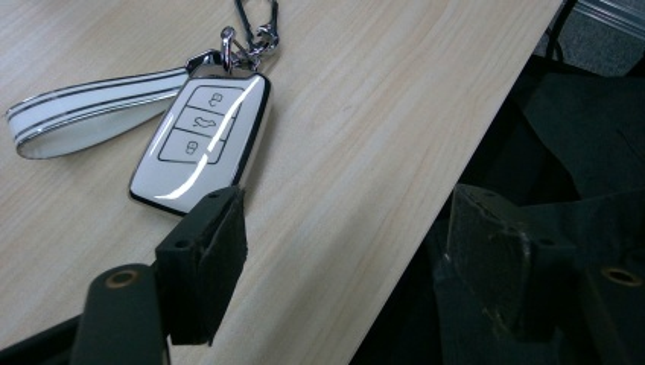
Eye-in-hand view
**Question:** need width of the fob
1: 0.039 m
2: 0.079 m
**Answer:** 1

